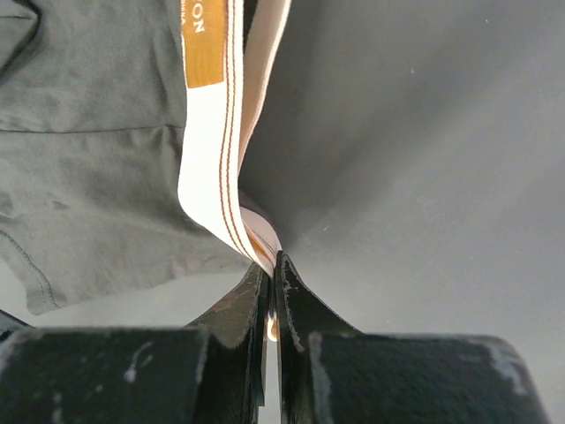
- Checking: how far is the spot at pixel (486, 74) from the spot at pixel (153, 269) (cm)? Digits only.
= 19.2
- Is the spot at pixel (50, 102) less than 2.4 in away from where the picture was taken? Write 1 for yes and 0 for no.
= 0
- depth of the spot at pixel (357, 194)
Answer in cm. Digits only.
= 16.7
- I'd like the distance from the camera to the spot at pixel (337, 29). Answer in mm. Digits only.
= 136
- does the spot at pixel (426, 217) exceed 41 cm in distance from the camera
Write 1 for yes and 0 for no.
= 0
